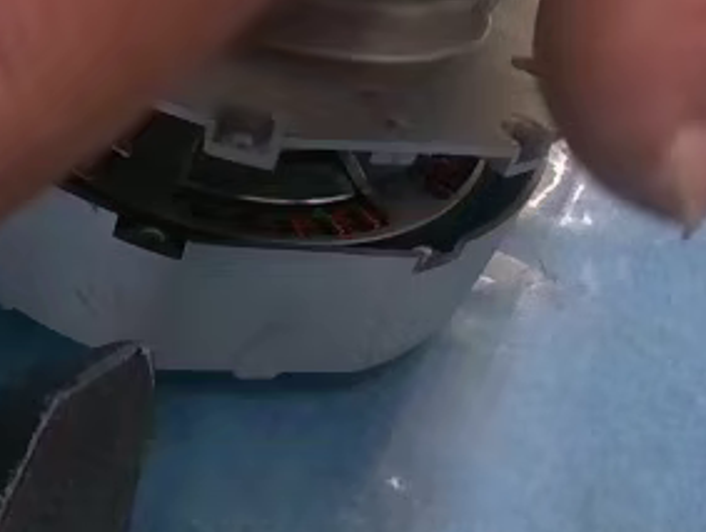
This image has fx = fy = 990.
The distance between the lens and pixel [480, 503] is 0.139 m.
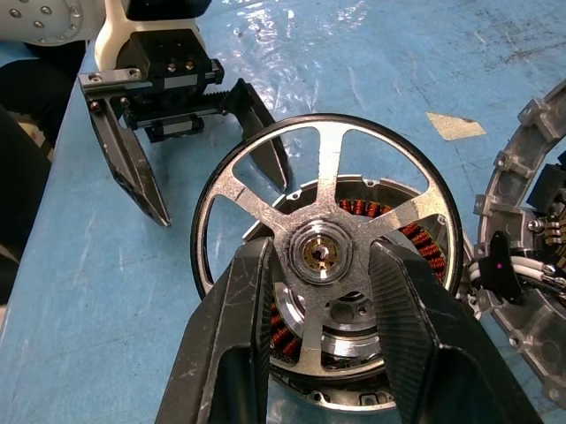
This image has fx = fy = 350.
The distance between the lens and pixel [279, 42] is 0.293 m.
